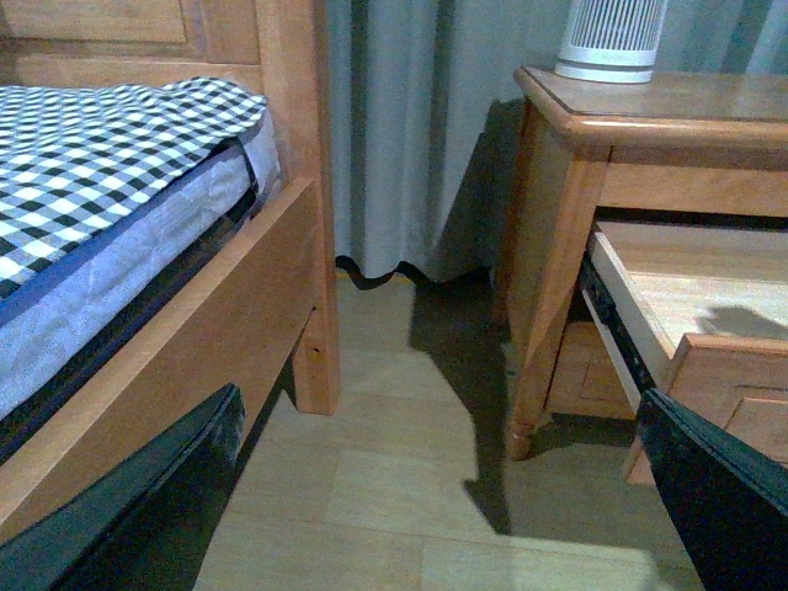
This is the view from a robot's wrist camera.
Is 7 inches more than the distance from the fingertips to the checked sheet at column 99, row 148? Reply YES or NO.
NO
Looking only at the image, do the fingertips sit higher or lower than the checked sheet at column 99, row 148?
lower
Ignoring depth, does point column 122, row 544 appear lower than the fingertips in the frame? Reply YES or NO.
YES
